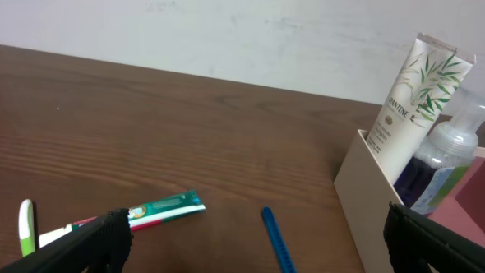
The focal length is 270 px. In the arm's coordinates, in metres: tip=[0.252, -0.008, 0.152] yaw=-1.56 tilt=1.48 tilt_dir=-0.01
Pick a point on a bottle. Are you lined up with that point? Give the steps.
Bottle: pixel (436, 168)
Where the gripper would land if it went straight down: below the image
Error right in the image ~ 0.211 m
Error up in the image ~ 0.153 m
Image right, in the arm's axes = (cos(yaw), sin(yaw)) = (cos(-1.56), sin(-1.56)) = (0.011, -1.000)
Image up, in the arm's axes = (-sin(yaw), cos(yaw)) = (1.000, 0.011)
Move = error right * image right + error up * image up = 0.211 * (0.011, -1.000) + 0.153 * (1.000, 0.011) = (0.155, -0.209) m
Target = tip + move = (0.252, -0.008) + (0.155, -0.209) = (0.407, -0.217) m
Distance to move = sqrt(0.155**2 + (-0.209)**2) = 0.260 m
Lined up (within 0.02 m)? 0.260 >= 0.02, so no
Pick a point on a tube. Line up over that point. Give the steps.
Tube: pixel (437, 64)
Where the gripper would land if it went straight down: below the image
Error right in the image ~ 0.161 m
Error up in the image ~ 0.166 m
Image right, in the arm's axes = (cos(yaw), sin(yaw)) = (cos(-1.56), sin(-1.56)) = (0.011, -1.000)
Image up, in the arm's axes = (-sin(yaw), cos(yaw)) = (1.000, 0.011)
Move = error right * image right + error up * image up = 0.161 * (0.011, -1.000) + 0.166 * (1.000, 0.011) = (0.168, -0.159) m
Target = tip + move = (0.252, -0.008) + (0.168, -0.159) = (0.420, -0.167) m
Distance to move = sqrt(0.168**2 + (-0.159)**2) = 0.231 m
Already lined up (within 0.02 m)? 0.231 >= 0.02, so no
